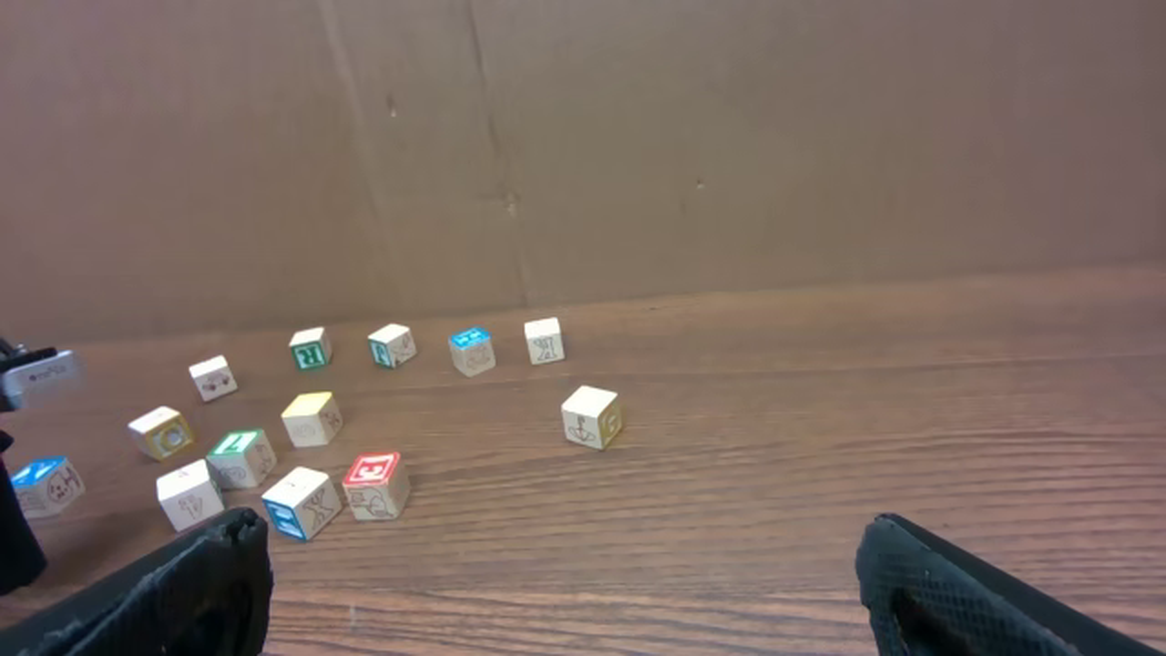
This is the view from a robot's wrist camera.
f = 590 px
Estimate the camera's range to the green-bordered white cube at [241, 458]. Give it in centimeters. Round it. roughly 42 centimeters
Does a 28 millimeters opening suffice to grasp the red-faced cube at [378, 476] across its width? no
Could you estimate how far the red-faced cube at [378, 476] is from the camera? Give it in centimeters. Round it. roughly 37 centimeters
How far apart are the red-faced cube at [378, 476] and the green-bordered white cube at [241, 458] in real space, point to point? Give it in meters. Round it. roughly 0.12 meters
